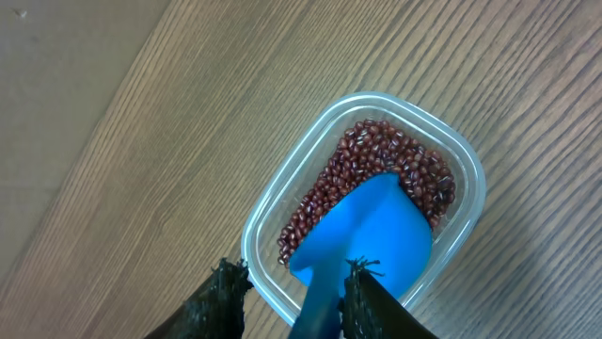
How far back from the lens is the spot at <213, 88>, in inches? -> 13.0 inches
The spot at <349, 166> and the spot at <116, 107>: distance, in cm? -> 31.6 centimeters
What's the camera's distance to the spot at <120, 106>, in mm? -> 378 millimeters
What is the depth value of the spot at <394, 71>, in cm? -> 26.4 centimeters
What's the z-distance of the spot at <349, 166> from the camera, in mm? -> 231 millimeters
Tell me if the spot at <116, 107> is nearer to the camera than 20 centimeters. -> no
